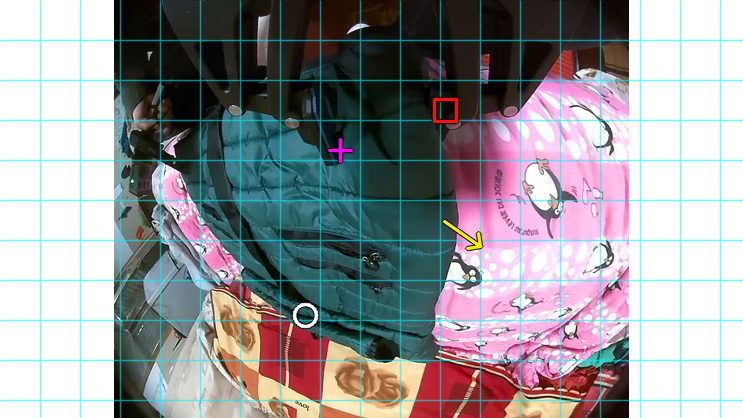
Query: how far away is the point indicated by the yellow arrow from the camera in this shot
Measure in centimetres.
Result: 13.3 centimeters
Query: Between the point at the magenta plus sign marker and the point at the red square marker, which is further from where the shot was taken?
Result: The point at the magenta plus sign marker
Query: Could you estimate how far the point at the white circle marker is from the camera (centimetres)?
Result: 29.1 centimeters
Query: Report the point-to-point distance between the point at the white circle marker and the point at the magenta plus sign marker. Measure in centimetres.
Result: 30.3 centimeters
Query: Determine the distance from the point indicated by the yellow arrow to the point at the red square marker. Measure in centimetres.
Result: 10.6 centimeters
